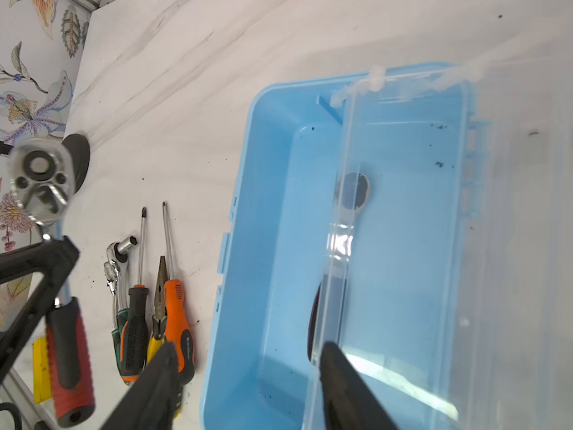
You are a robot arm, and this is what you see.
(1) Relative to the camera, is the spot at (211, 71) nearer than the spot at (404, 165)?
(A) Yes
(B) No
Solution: (B)
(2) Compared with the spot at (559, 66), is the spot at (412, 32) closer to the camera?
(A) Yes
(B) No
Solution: (B)
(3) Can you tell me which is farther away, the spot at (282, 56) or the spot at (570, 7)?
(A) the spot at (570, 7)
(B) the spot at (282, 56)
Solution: (B)
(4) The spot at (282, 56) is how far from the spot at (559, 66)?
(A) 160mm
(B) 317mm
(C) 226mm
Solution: (C)
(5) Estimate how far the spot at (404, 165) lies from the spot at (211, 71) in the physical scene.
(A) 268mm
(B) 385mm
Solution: (A)
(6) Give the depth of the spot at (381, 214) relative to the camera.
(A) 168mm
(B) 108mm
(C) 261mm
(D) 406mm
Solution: (C)
